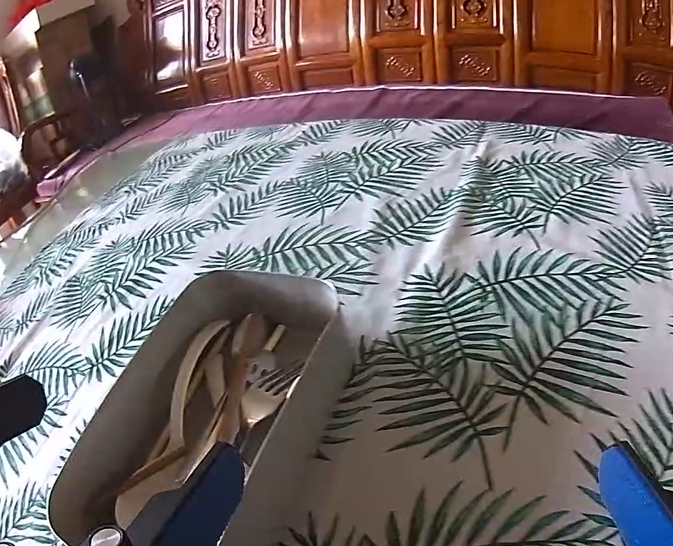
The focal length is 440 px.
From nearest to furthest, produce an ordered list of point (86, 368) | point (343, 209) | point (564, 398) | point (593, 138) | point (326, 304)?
point (564, 398) < point (326, 304) < point (86, 368) < point (343, 209) < point (593, 138)

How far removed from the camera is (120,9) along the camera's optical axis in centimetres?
156.8

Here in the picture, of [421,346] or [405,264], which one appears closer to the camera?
[421,346]

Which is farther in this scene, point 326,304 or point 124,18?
point 124,18

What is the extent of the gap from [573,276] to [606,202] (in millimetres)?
130

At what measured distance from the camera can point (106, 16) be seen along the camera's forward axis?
1620mm

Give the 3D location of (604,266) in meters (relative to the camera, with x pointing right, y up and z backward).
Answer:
(0.211, 0.010, -0.303)

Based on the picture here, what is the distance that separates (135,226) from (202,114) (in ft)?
3.242

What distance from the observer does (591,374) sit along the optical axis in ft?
0.764

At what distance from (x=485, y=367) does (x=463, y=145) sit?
34.7cm

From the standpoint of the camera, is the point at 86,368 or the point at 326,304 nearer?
the point at 326,304

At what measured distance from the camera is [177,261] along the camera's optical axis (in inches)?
17.30

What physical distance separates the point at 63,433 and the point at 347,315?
0.847ft

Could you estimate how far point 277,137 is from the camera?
2.174 feet

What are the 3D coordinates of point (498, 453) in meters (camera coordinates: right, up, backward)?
(0.085, -0.097, -0.211)

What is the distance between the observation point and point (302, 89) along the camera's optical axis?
1.365 m

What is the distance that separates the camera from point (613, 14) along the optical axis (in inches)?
32.81

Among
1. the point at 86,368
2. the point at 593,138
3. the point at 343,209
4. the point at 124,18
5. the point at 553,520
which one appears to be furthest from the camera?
the point at 124,18

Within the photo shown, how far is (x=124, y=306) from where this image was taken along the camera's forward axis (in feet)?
1.331

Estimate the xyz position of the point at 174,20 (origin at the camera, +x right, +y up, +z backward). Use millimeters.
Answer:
(-689, 1011, -1468)

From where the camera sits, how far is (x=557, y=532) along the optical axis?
16.7cm

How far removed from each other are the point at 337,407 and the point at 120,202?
549 millimetres

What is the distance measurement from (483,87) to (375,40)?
36.2 centimetres
